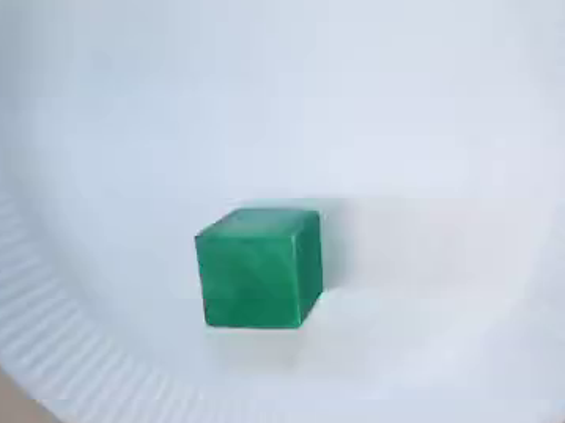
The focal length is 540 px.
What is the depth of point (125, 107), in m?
0.135
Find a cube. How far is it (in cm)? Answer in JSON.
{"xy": [258, 269], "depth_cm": 12.3}
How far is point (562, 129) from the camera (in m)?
0.127
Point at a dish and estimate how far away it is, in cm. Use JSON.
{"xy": [537, 60], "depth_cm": 12.3}
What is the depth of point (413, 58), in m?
0.125
